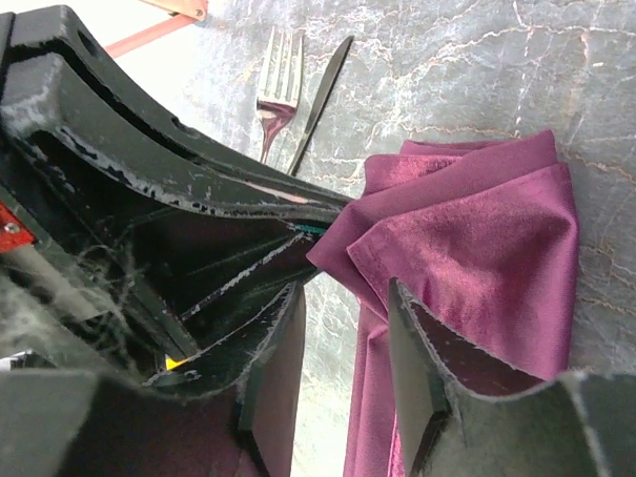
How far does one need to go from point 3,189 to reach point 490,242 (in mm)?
122

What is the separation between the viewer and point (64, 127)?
88mm

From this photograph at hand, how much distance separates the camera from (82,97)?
0.099 m

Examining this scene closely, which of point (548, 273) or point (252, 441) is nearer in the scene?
point (252, 441)

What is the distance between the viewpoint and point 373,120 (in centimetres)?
22.3

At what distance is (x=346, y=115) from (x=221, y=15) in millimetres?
288

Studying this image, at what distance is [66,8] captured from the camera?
0.372 ft

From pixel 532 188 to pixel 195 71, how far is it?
1.562 ft

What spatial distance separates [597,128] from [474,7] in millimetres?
76

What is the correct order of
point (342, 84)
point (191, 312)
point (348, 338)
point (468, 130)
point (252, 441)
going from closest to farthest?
point (252, 441)
point (191, 312)
point (468, 130)
point (348, 338)
point (342, 84)

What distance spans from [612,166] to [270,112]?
249mm

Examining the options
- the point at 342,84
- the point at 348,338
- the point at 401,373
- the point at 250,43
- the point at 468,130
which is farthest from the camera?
the point at 250,43

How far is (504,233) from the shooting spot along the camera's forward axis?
0.134 m

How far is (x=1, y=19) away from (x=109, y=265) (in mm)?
63

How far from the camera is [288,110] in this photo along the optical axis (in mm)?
306

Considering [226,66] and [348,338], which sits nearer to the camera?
[348,338]

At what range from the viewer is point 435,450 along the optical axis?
0.241ft

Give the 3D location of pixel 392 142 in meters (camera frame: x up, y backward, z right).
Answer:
(0.045, -0.210, 0.035)

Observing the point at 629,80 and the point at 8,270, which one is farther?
the point at 629,80

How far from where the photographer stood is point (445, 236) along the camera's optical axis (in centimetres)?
14.6

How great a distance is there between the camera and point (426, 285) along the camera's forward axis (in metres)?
0.157

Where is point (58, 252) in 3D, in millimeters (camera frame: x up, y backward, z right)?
(-3, -95, -52)

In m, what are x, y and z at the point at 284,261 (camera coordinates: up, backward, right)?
(-0.008, -0.156, -0.011)
